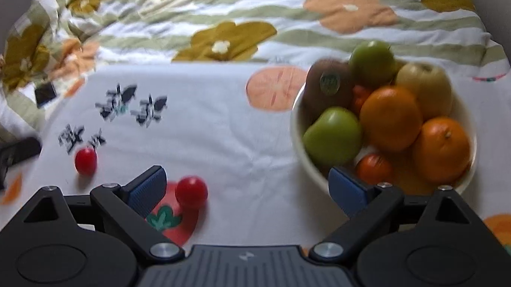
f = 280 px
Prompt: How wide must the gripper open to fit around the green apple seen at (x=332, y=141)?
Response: 5.4 cm or so.

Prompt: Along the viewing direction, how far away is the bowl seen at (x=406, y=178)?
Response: The bowl seen at (x=406, y=178) sits about 21.7 cm away.

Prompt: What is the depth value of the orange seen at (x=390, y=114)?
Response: That's 21.6 cm.

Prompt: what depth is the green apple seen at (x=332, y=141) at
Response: It's 23.0 cm away.

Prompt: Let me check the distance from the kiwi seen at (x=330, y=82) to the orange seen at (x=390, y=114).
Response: Just about 6.8 cm.

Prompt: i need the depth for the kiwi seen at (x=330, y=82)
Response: I'd estimate 26.1 cm.

